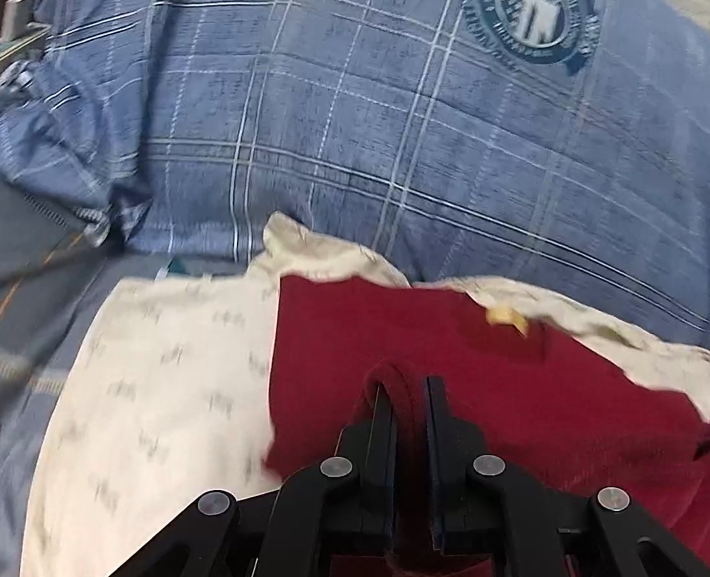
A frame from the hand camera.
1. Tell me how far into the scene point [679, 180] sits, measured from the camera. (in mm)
Estimated at 400 mm.
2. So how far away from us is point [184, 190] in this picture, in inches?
Estimated at 15.8 in.
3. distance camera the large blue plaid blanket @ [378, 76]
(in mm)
That's 366 mm.
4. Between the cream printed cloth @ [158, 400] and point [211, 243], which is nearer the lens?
It's the cream printed cloth @ [158, 400].
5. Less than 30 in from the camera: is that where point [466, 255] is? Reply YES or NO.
YES
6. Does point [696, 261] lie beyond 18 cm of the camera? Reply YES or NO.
YES
